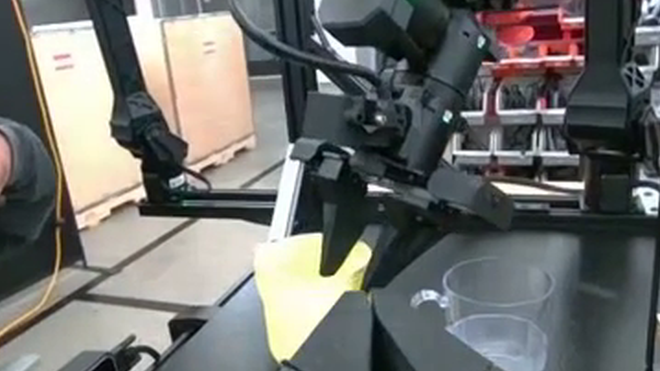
Query: Looking at this photo, is pixel (442, 59) farther from the camera than pixel (574, 39)? Yes or no?
Result: No
Query: Can you see whether pixel (85, 138) or pixel (166, 313) is farther from the camera? Answer in a sentence.
Result: Comparing how far pixel (85, 138) and pixel (166, 313) are from the camera, the farther is pixel (85, 138).
Query: How far is pixel (607, 74) from where the picture was taken (feet)? Answer in a sentence.
Result: The camera sees pixel (607, 74) at a depth of 2 feet.
